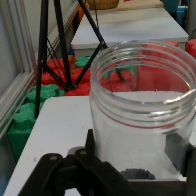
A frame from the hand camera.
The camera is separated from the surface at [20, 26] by 1022 mm.
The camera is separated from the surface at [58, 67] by 1200 mm.
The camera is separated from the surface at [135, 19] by 1716 mm.
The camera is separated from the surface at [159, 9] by 1914 mm.
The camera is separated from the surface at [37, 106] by 815 mm.
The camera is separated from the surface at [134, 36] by 1363 mm.
